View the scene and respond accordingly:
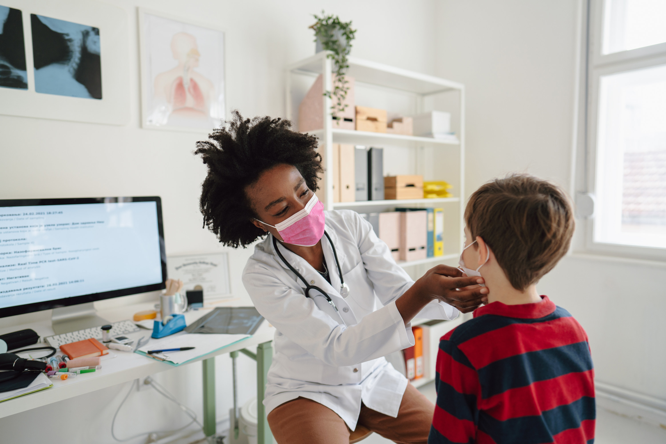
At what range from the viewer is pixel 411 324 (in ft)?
8.61

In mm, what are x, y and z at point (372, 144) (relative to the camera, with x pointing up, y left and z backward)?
(538, -275, -2779)

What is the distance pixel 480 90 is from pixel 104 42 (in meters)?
2.37

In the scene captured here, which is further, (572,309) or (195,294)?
(572,309)

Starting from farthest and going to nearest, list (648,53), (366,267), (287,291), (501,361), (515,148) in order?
(515,148), (648,53), (366,267), (287,291), (501,361)

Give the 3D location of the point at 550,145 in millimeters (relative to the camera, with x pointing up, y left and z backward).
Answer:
(480, -1373, -2539)

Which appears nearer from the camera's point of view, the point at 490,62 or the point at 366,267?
the point at 366,267

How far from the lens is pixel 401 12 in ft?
9.67

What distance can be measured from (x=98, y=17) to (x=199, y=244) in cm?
110

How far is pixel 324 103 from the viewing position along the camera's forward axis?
6.87 feet

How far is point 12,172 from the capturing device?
1.58 metres

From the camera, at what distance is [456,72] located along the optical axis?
3.08 m

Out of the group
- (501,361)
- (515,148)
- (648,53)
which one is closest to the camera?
(501,361)

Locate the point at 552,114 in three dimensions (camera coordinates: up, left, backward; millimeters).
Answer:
(675, -1375, -2520)

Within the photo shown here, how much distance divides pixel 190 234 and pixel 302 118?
91cm

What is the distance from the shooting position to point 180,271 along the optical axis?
1898mm

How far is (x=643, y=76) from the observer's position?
2.27 m

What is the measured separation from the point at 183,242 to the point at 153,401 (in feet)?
2.56

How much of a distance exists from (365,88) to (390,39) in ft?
1.53

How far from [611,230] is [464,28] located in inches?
68.7

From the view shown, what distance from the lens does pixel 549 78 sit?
2527 millimetres

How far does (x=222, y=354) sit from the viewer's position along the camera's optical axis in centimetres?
217

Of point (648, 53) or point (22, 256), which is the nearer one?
point (22, 256)
